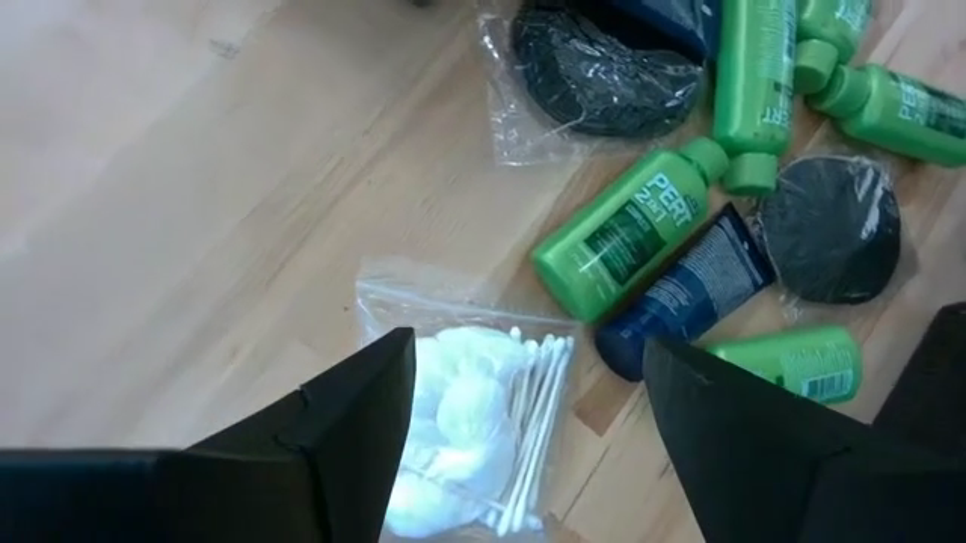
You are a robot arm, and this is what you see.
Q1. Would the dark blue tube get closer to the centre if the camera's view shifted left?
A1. no

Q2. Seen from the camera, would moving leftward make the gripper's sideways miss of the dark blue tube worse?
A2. yes

